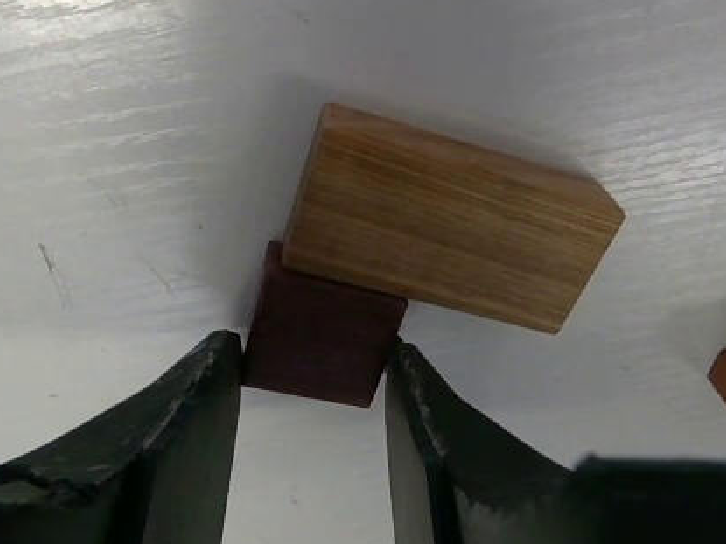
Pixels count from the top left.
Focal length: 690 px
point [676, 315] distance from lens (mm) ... 160
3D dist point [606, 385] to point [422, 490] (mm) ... 107
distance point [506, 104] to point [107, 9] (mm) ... 74
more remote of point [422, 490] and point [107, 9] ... point [107, 9]
